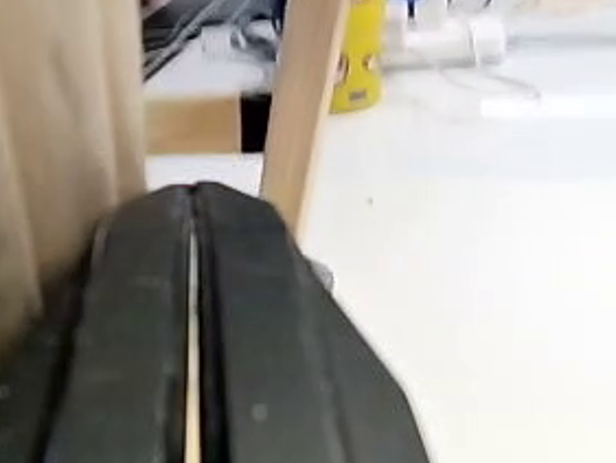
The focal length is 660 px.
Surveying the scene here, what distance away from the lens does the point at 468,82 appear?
0.633 metres

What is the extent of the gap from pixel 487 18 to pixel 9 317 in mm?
677

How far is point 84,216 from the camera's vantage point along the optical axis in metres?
0.084

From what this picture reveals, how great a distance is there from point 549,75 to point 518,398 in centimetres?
39.7

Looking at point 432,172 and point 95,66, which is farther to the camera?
point 432,172

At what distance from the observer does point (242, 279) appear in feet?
0.225

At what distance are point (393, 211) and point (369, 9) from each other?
0.637ft

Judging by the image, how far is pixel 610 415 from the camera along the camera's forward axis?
30.0 centimetres

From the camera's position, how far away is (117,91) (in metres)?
0.086

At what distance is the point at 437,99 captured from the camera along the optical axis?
60.6 centimetres

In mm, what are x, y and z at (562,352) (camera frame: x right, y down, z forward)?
(110, 53, 333)

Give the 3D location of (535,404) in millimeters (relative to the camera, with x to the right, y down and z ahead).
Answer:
(91, 70, 306)

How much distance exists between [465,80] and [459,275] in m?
0.305

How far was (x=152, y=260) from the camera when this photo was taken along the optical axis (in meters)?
0.070

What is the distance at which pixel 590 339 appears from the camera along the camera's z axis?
1.112ft

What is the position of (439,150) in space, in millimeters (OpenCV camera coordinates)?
(95, -62, 525)

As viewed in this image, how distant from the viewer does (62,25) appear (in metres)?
0.074

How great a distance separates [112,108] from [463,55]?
630 mm
